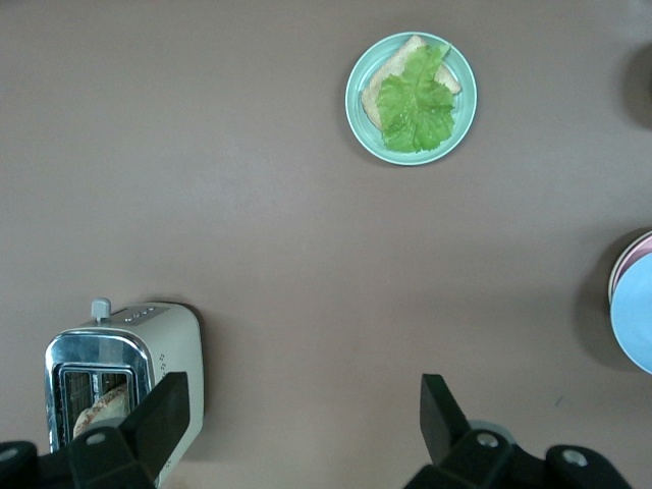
[request] Compute the depth of the point at (629, 350) in camera coordinates. Use cm. Just the number.
[reply] 59.2
[request] What's the camera's distance to the point at (573, 309) (cm)? Just the number.
[reply] 62.7
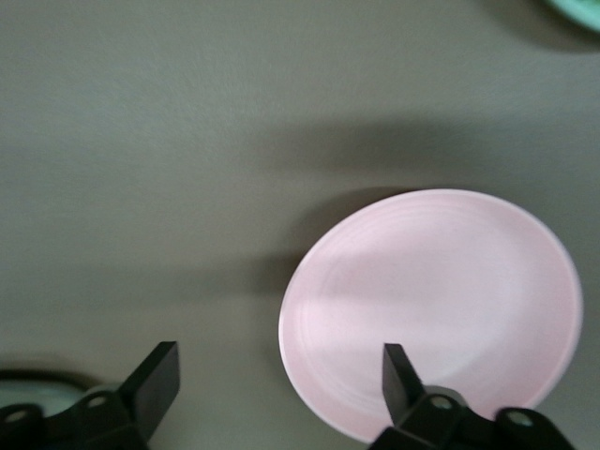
[request] Compute the depth of the point at (132, 200) in camera coordinates. Use cm. Just the number.
[reply] 24.2
[request] What's the camera's distance to the point at (154, 259) (cm)? Just the number.
[reply] 25.4
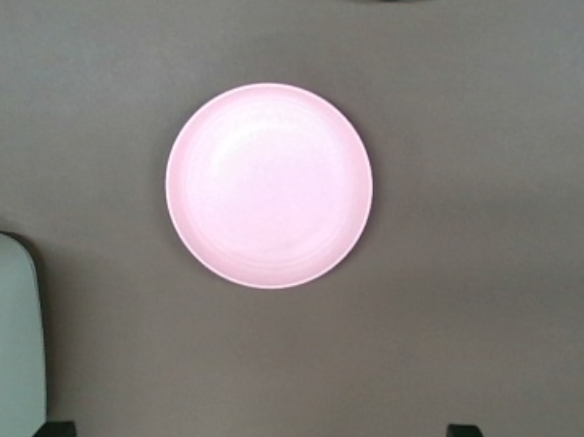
[request] Compute the depth of the point at (494, 176) in camera coordinates. Use cm. Just the number.
[reply] 61.5
[request] What's the camera's distance to the point at (254, 400) (cm)? Just the number.
[reply] 65.8
